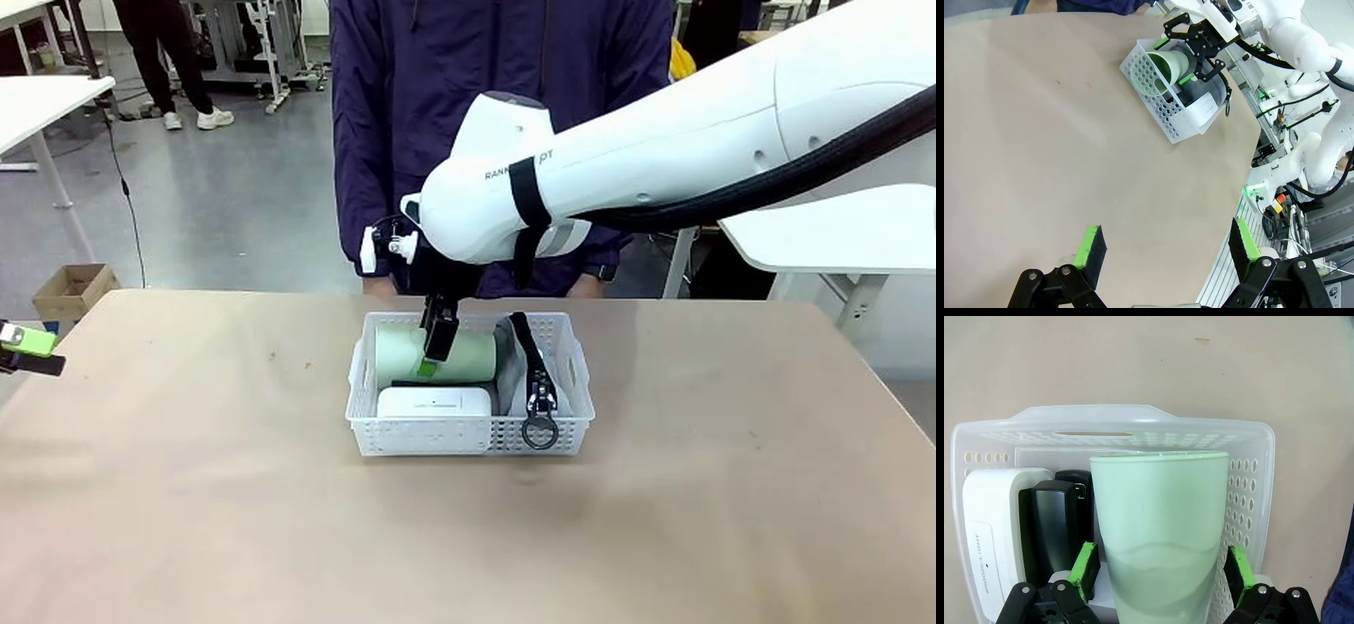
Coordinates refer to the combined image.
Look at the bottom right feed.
The cup at pixel <1161, 510> lies at roughly 96 mm from the camera.
The black stapler at pixel <1055, 524> lies at roughly 139 mm from the camera.
Point <1341, 514> lies at roughly 168 mm from the camera.
